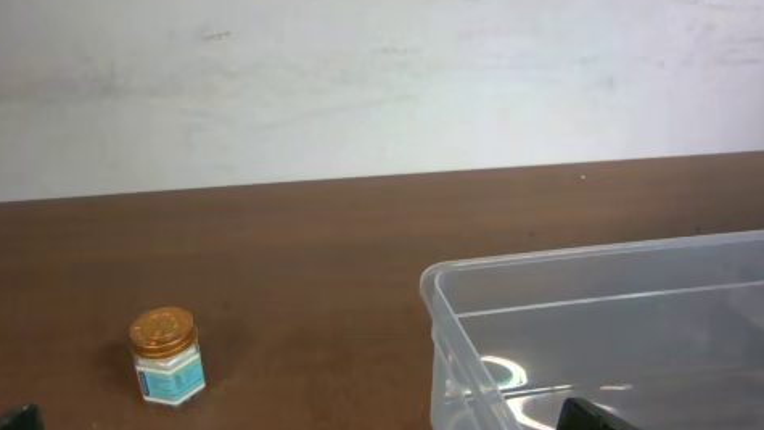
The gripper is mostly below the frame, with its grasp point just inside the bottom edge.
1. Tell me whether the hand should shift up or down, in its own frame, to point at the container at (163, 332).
down
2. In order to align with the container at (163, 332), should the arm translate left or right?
left
